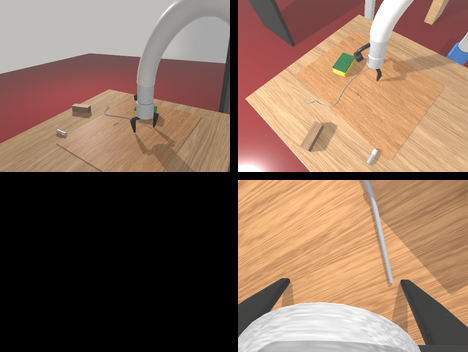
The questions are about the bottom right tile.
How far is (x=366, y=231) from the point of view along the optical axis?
0.11 metres

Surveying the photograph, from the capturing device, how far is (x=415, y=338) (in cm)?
14.4

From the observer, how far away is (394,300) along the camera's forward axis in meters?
0.13

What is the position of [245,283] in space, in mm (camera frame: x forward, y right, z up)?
(128, -86, -14)

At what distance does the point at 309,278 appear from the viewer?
123 millimetres

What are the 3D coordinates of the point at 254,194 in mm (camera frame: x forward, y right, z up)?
(99, -61, 45)

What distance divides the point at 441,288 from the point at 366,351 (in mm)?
109

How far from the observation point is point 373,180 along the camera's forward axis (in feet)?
0.30

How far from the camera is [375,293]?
0.412ft

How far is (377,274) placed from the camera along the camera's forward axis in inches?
4.66

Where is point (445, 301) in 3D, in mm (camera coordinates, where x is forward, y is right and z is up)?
(126, 73, -29)

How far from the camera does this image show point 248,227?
0.356ft

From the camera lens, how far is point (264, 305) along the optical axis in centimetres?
8.9
